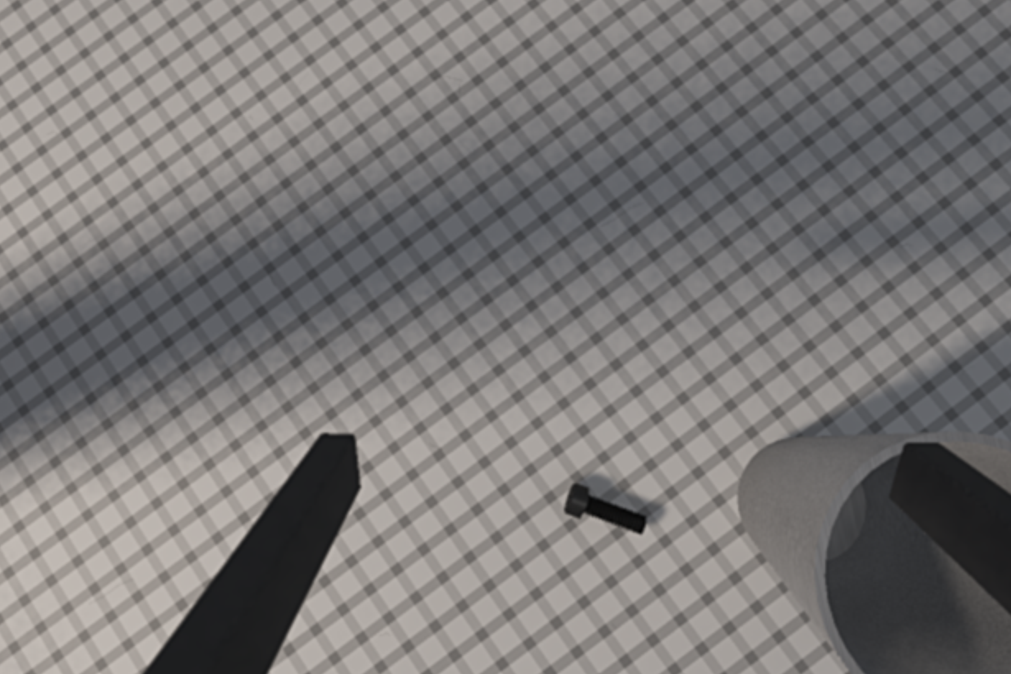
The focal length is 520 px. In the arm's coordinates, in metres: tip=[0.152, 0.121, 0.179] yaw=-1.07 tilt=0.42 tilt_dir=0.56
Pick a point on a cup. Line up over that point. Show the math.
Cup: at (908, 582)
Spot straight below the gripper: (575, 411)
Offset right in the picture: about 0.133 m
Offset up in the picture: about -0.065 m
Picture right, in the arm's axes = (cos(yaw), sin(yaw)) = (cos(-1.07), sin(-1.07)) = (0.480, -0.877)
Picture up, in the arm's axes = (-sin(yaw), cos(yaw)) = (0.877, 0.480)
Move = offset right * picture right + offset up * picture up = 0.133 * (0.480, -0.877) + (-0.065) * (0.877, 0.480) = (0.007, -0.148) m
New position = tip + move = (0.152, 0.121) + (0.007, -0.148) = (0.159, -0.027) m
Distance to move = sqrt(0.007^2 + (-0.148)^2) = 0.148 m
Already lined up (within 0.02 m)? 0.148 >= 0.02, so no
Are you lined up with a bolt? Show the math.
Bolt: at (602, 510)
Spot straight below the gripper: (575, 411)
Offset right in the picture: about 0.012 m
Offset up in the picture: about -0.045 m
Picture right, in the arm's axes = (cos(yaw), sin(yaw)) = (cos(-1.07), sin(-1.07)) = (0.480, -0.877)
Picture up, in the arm's axes = (-sin(yaw), cos(yaw)) = (0.877, 0.480)
Move = offset right * picture right + offset up * picture up = 0.012 * (0.480, -0.877) + (-0.045) * (0.877, 0.480) = (-0.034, -0.032) m
New position = tip + move = (0.152, 0.121) + (-0.034, -0.032) = (0.118, 0.089) m
Distance to move = sqrt((-0.034)^2 + (-0.032)^2) = 0.047 m
Lined up (within 0.02 m)? 0.047 >= 0.02, so no
